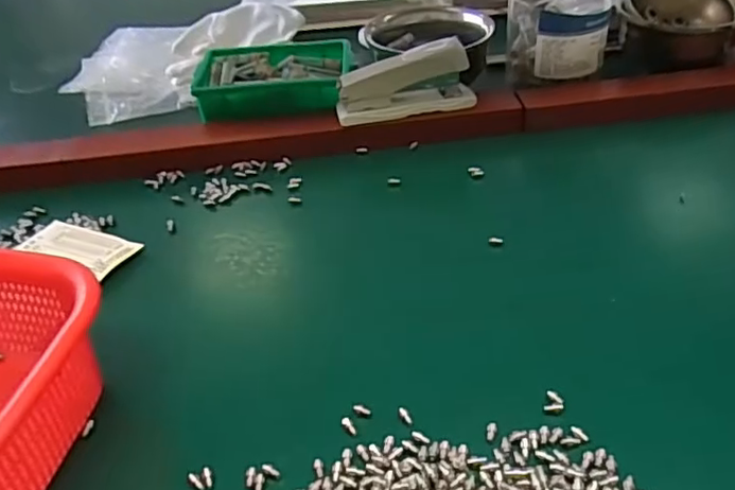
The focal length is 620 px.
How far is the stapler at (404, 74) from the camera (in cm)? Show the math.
Endpoints: (339, 91), (469, 65)
True size ≈ 11.7 cm
Size in pixels = sqrt((469 - 339)^2 + (91 - 65)^2) = 133 px
Depth = focal length * true size / size in pixels = 620 * 11.7 / 133 = 54.5 cm
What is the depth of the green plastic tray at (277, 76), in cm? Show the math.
Endpoints: (190, 84), (349, 70)
True size ≈ 15.6 cm
Size in pixels = sqrt((349 - 190)^2 + (84 - 70)^2) = 160 px
Depth = focal length * true size / size in pixels = 620 * 15.6 / 160 = 60.5 cm
